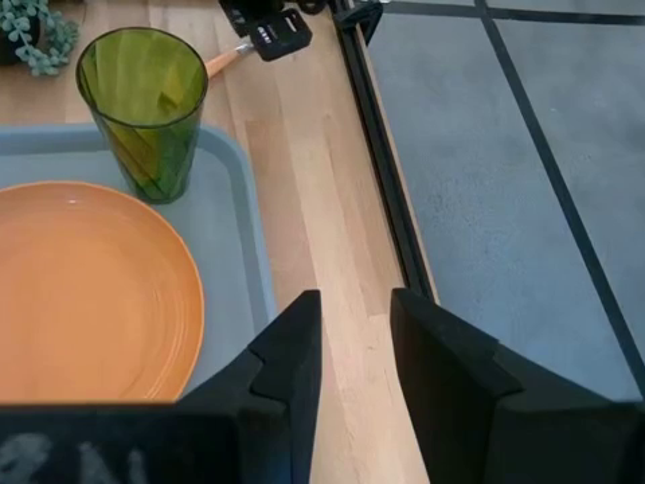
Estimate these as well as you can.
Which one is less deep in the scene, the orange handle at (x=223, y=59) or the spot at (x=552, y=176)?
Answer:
The orange handle at (x=223, y=59)
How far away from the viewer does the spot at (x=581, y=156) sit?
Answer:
70.7 inches
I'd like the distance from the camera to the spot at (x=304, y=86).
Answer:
21.6 inches
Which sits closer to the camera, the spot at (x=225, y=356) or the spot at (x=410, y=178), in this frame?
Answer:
The spot at (x=225, y=356)
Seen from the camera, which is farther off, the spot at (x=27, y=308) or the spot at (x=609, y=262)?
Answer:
The spot at (x=609, y=262)
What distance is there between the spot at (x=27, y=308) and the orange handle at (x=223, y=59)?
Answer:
13.8 inches
